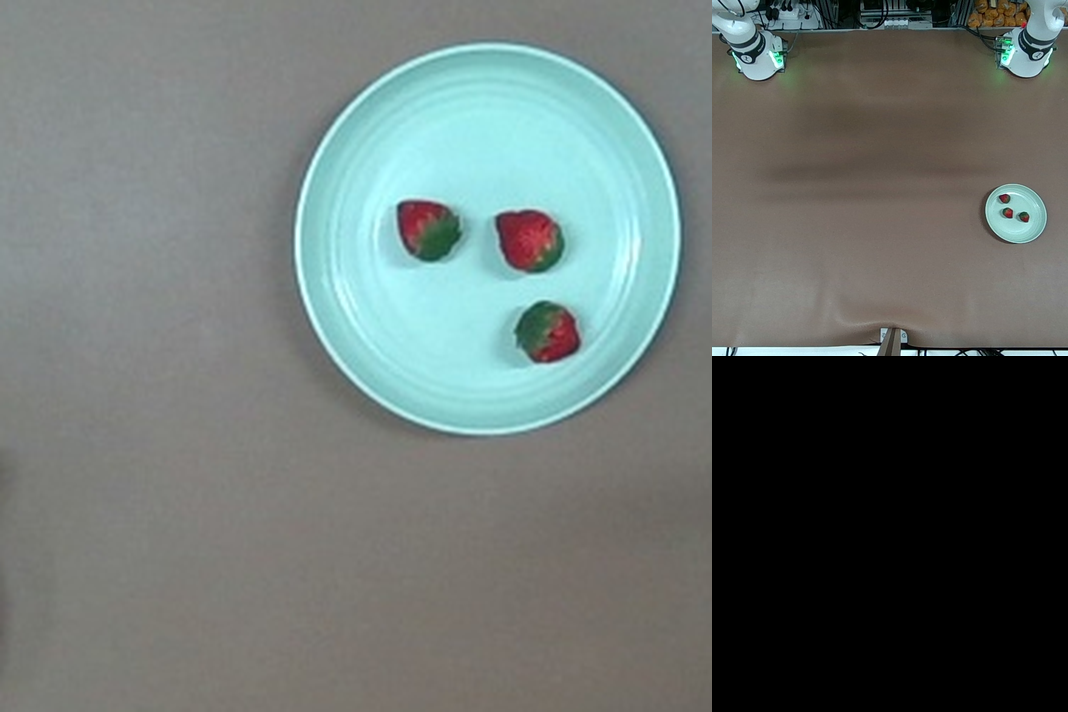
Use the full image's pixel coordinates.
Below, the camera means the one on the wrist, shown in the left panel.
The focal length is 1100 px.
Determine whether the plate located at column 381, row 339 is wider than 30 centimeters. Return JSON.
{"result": false}
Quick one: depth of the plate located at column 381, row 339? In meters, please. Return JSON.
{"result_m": 0.597}
